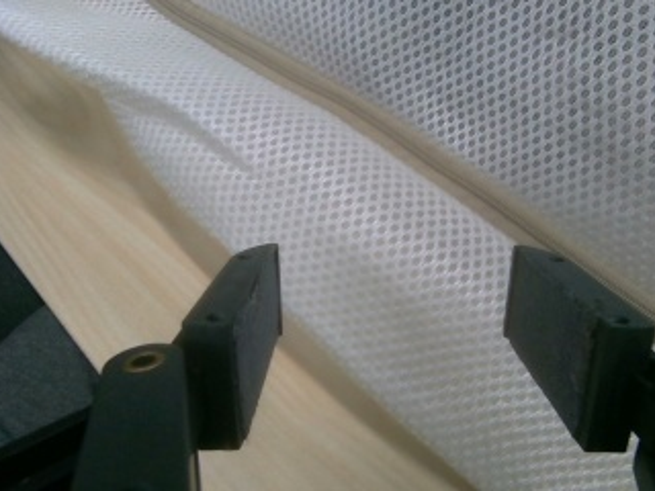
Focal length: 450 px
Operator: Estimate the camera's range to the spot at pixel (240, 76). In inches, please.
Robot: 8.0 inches
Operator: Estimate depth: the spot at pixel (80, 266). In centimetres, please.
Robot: 20.4 centimetres
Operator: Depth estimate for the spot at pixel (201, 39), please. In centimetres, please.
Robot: 22.1 centimetres
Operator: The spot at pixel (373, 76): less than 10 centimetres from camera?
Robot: No
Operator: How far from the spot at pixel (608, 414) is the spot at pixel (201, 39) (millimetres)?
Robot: 225 millimetres
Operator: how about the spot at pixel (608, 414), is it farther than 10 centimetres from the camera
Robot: No
